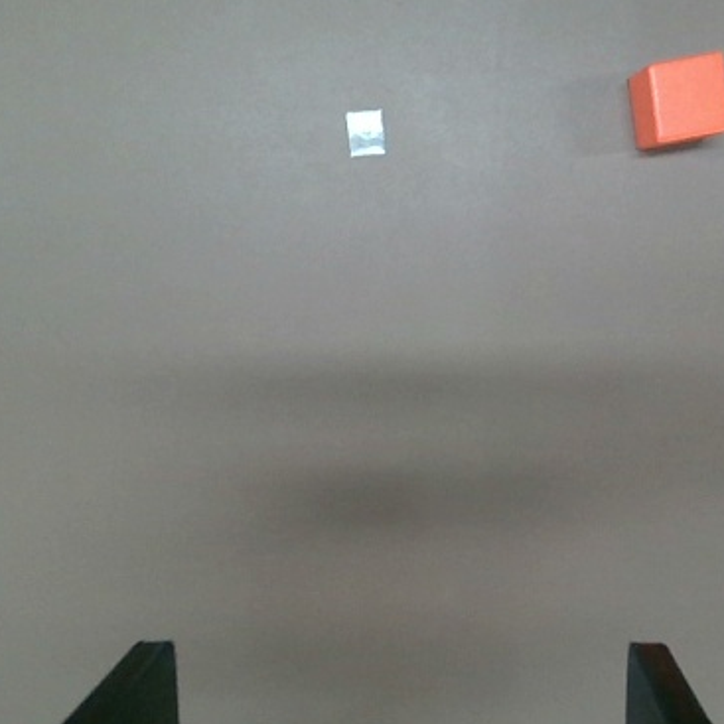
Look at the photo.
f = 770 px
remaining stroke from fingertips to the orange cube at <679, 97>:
342 mm
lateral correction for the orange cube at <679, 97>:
Right
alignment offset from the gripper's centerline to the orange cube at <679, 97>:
Right by 155 mm, up by 208 mm
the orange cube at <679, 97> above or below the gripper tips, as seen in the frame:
Above
